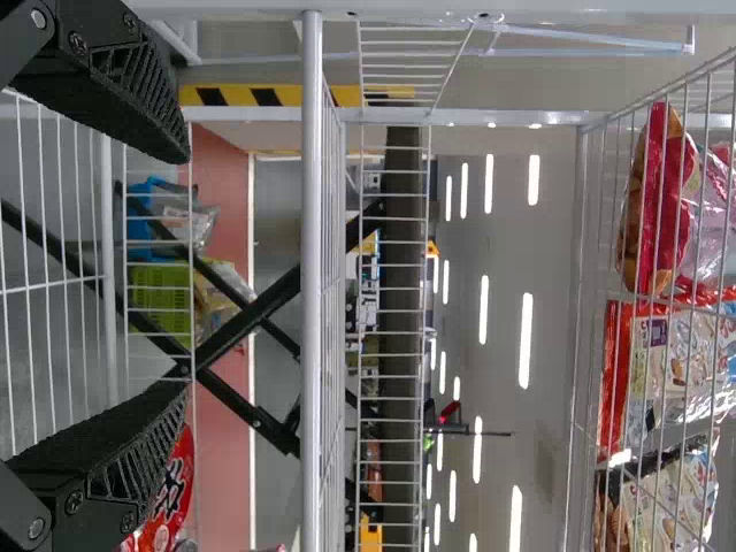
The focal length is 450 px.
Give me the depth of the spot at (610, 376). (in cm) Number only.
41.7
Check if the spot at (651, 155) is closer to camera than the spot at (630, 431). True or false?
True.
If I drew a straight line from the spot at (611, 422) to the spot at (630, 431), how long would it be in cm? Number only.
4.5
